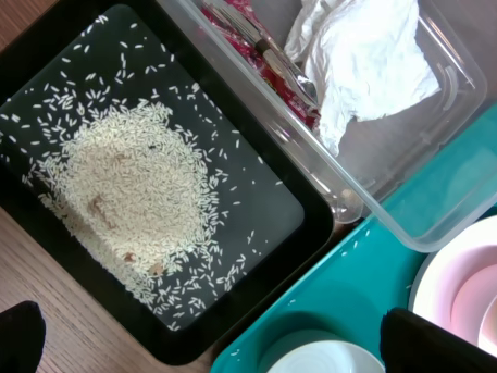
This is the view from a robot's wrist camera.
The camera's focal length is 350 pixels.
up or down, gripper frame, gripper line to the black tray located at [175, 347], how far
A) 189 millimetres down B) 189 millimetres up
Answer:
A) 189 millimetres down
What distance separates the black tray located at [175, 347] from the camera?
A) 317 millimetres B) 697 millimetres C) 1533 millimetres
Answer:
A) 317 millimetres
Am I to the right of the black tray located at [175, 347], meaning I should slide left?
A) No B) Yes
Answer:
B) Yes
